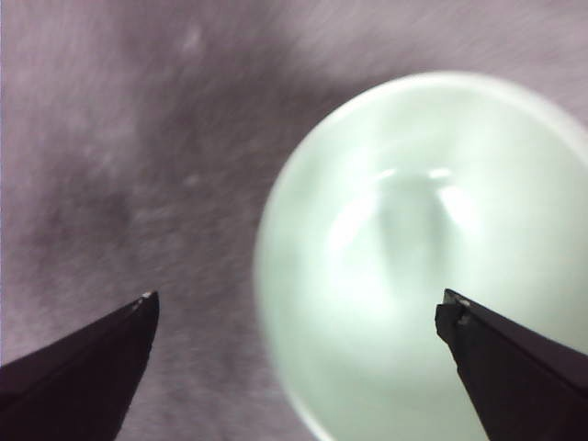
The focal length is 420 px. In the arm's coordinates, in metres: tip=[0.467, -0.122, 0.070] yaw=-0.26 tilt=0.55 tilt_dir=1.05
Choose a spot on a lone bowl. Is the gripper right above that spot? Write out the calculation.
Lone bowl: at (432, 258)
Going straight down, the gripper lands at: (284, 302)
Error right in the image ≈ 0.075 m
Error up in the image ≈ 0.020 m
Image right, in the arm's axes = (cos(yaw), sin(yaw)) = (cos(-0.26), sin(-0.26)) = (0.966, -0.257)
Image up, in the arm's axes = (-sin(yaw), cos(yaw)) = (0.257, 0.966)
Move = error right × image right + error up × image up = 0.075 × (0.966, -0.257) + 0.020 × (0.257, 0.966) = (0.078, 0.000) m
New position = tip + move = (0.467, -0.122) + (0.078, 0.000) = (0.545, -0.122) m
Distance to move = √(0.078² + 0.000²) = 0.078 m
Lined up (within 0.02 m)? 0.078 ≥ 0.02, so no
